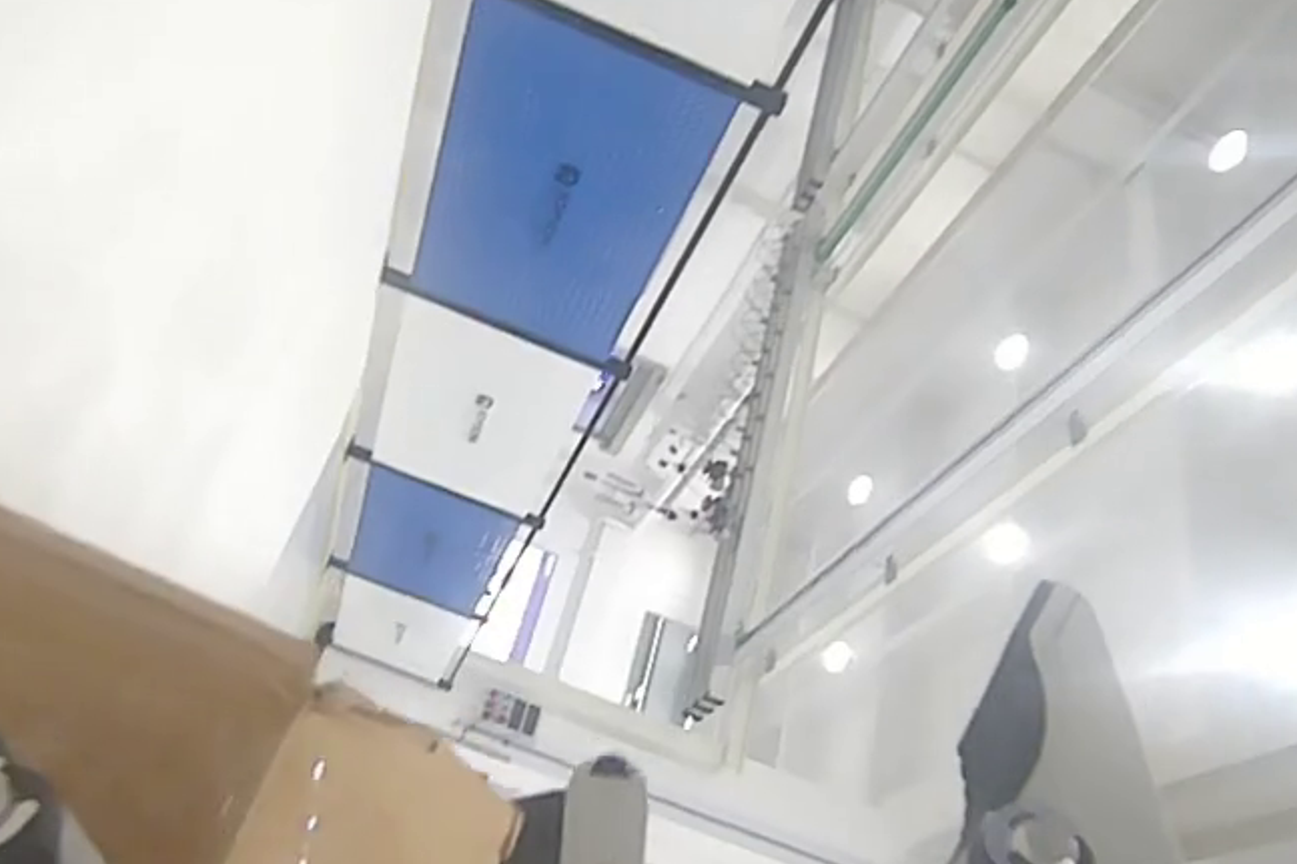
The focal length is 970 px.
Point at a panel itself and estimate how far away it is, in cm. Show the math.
Position in the image: (572, 161)
Edge pixels: (445, 133), (670, 234)
Size in the image = √((670 − 445)² + (234 − 133)²) = 247 px
Physical size ≈ 92.6 cm
Depth = focal length × physical size ÷ size in the image = 970 × 92.6 ÷ 247 = 363.7 cm
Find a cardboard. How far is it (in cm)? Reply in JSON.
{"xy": [179, 726], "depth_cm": 14.3}
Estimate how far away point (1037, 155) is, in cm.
533.5
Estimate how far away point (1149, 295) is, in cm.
467.9
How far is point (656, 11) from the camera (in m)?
2.994
